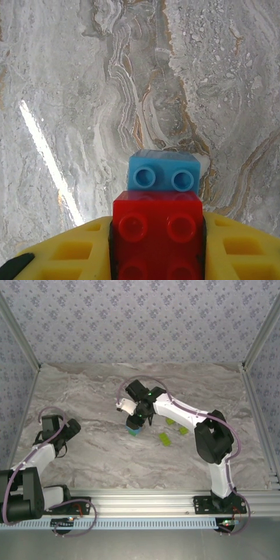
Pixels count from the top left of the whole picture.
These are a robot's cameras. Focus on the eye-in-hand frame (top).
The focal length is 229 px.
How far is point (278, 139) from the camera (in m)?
0.172
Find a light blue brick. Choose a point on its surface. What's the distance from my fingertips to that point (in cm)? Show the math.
Where the fingertips would meet: at (156, 226), depth: about 9.3 cm
Light blue brick: at (163, 171), depth: about 9.1 cm
Forward = object depth - fingertip depth = 9.1 - 9.3 = -0.2 cm
Right of the fingertips: about 0.3 cm
Down from the fingertips: about -2.3 cm
Straight-line distance = sqrt(forward^2 + right^2 + down^2) = sqrt((-0.2)^2 + 0.3^2 + (-2.3)^2) = 2.3 cm
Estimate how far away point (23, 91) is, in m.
0.181
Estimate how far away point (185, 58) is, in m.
0.173
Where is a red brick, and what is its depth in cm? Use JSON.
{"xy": [157, 227], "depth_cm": 7.8}
